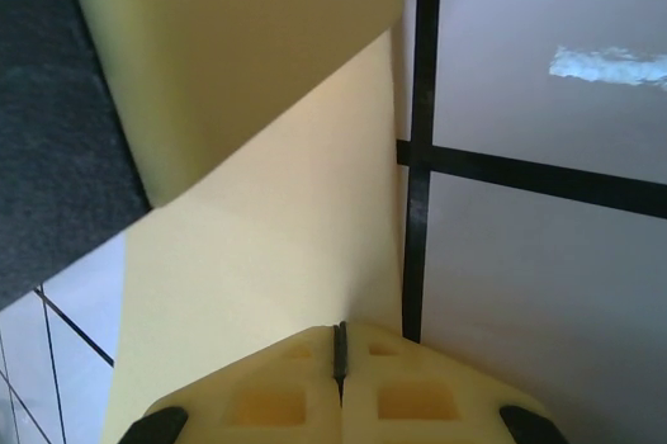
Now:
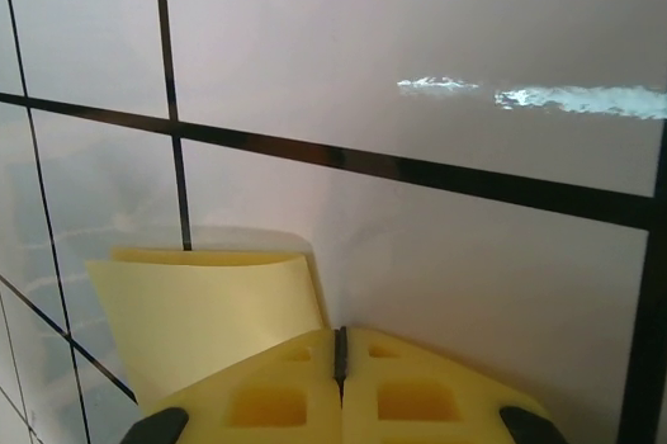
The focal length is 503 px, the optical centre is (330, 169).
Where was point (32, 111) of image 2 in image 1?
out of view
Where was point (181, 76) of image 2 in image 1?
out of view
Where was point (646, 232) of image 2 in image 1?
out of view
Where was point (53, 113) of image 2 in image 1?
out of view
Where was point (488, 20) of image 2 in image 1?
out of view
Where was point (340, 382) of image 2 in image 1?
on the gripper
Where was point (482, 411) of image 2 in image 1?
on the gripper
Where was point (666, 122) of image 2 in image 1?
out of view
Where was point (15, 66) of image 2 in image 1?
out of view
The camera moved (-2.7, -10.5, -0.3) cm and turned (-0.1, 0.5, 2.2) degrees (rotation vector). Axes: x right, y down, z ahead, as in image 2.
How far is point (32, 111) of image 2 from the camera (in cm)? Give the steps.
Match in image 1: out of view, so can't triangulate
Depth by eye ≈ 18.2 cm
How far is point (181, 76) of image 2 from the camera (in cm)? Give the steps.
Match in image 1: out of view, so can't triangulate
Depth by eye ≈ 11.3 cm
